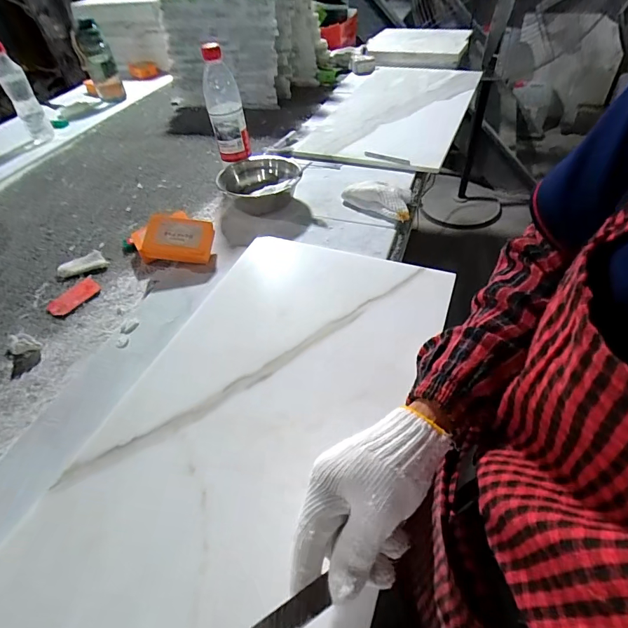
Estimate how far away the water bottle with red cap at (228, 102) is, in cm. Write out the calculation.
Endpoints: (208, 42), (238, 161)
True size ≈ 22.7 cm
Size in pixels = √((238 - 208)² + (161 - 42)²) = 123 px
Focal length ≈ 400 px
Depth = focal length × true size / size in pixels = 400 × 22.7 / 123 = 73.8 cm
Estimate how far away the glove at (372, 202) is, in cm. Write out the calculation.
Endpoints: (341, 192), (409, 213)
True size ≈ 12.1 cm
Size in pixels = √((409 - 341)² + (213 - 192)²) = 71 px
Depth = focal length × true size / size in pixels = 400 × 12.1 / 71 = 68.2 cm
